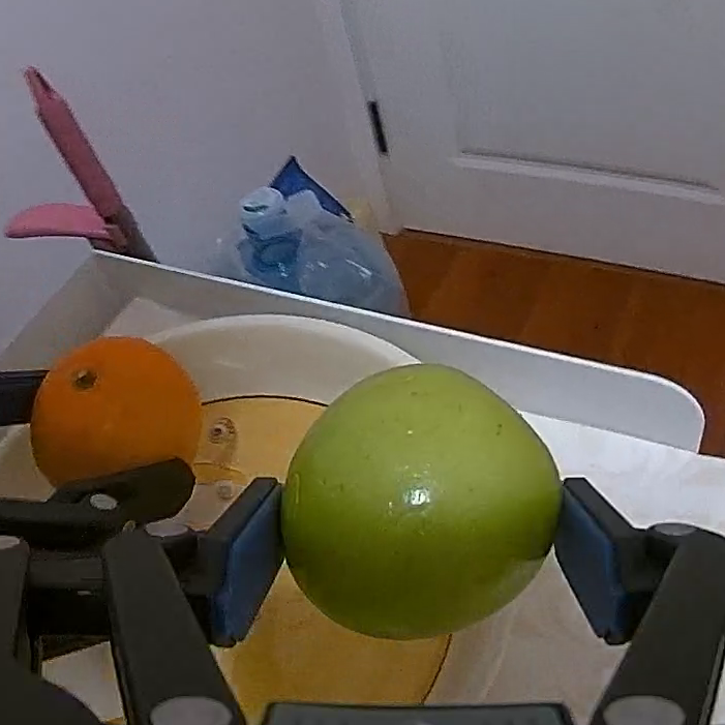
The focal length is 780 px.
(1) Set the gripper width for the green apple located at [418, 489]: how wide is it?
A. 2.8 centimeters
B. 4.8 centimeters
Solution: B
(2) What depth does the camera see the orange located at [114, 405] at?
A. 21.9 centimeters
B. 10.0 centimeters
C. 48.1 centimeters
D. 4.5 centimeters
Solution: A
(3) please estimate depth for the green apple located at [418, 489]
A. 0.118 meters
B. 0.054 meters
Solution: A
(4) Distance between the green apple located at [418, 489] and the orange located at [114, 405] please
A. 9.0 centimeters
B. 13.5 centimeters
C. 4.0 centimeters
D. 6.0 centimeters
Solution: B
